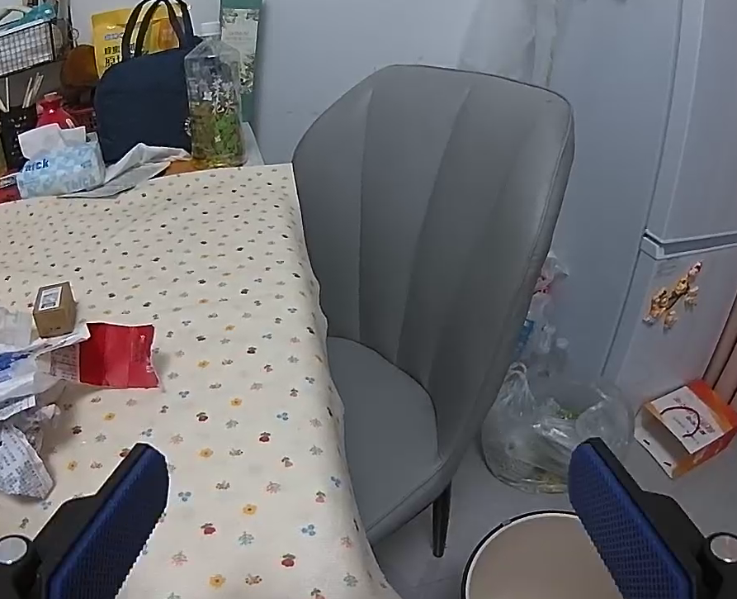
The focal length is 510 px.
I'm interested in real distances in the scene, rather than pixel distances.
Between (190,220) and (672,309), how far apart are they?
102.2cm

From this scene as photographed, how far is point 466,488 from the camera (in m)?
1.107

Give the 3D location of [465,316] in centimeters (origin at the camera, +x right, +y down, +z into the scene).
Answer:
(12.5, 2.2, 64.4)

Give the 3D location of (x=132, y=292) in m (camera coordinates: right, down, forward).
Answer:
(-0.219, -0.007, 0.436)

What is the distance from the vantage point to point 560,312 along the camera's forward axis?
1275 mm

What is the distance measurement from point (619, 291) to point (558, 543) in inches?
25.57

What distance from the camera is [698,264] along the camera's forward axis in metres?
0.986

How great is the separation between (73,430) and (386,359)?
0.586 meters

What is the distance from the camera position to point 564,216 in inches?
47.16

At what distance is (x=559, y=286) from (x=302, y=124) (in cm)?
77.0

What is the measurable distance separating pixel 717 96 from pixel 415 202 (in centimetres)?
66.4

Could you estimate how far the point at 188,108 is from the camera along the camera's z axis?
71.1cm

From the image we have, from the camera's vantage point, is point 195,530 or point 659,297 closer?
point 195,530

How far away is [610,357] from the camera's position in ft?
3.625

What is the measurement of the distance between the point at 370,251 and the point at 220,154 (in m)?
0.283

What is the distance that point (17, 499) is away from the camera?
23.5 centimetres

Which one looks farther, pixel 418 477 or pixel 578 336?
pixel 578 336

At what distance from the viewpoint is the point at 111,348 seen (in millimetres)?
329

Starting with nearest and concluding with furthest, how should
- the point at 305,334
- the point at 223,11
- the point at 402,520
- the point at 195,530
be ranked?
the point at 195,530, the point at 305,334, the point at 402,520, the point at 223,11

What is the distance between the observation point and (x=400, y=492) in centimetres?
60.6

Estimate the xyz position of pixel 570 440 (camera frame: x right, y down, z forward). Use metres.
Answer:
(0.432, 0.302, 0.996)

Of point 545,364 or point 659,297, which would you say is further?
point 545,364

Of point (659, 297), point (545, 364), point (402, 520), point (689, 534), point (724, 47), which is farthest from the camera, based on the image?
point (545, 364)
